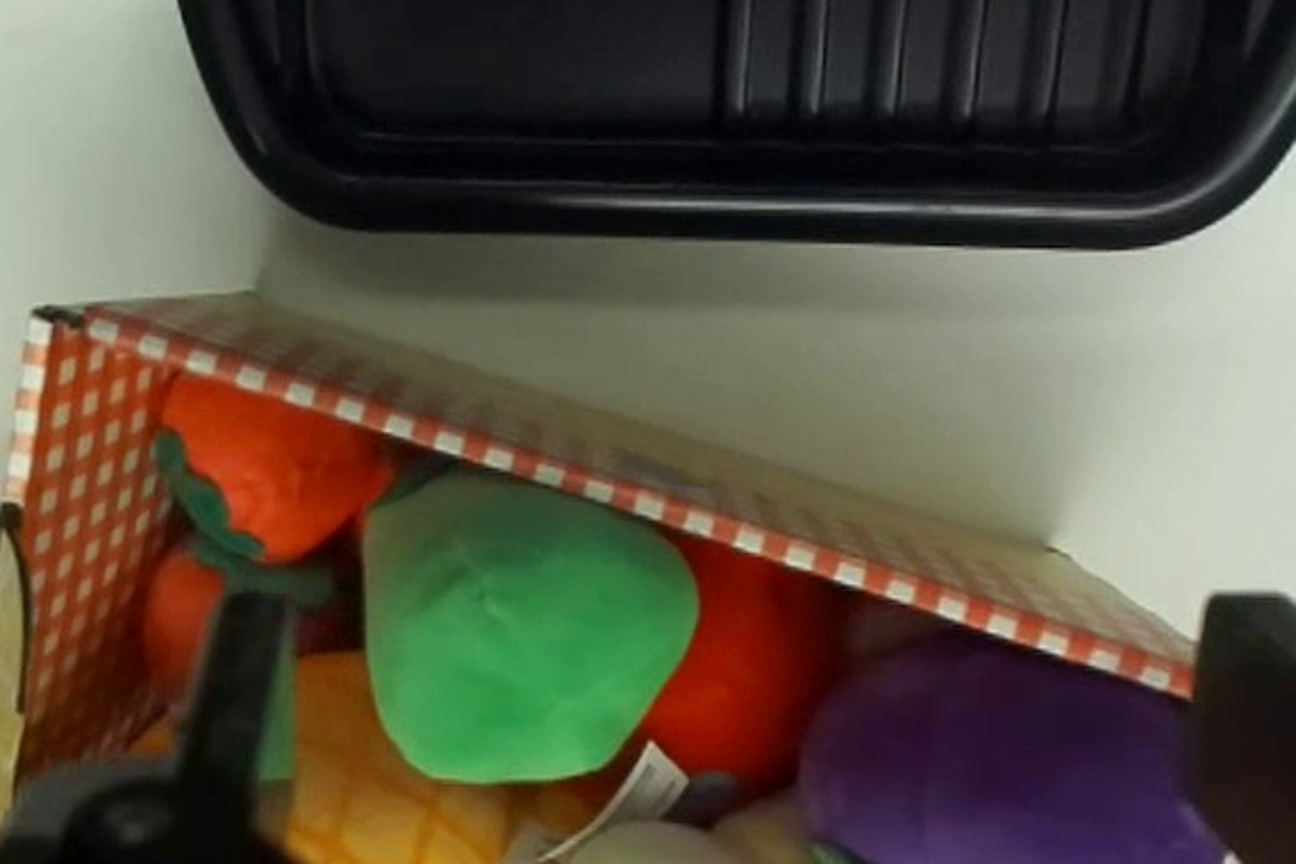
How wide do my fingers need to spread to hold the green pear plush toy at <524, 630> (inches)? 2.6 in
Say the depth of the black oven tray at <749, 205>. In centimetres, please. 38.4 cm
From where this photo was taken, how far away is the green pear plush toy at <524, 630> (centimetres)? 32.0 cm
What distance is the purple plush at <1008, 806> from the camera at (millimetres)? 328 mm
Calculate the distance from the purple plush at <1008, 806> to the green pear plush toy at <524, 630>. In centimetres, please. 10.2 cm
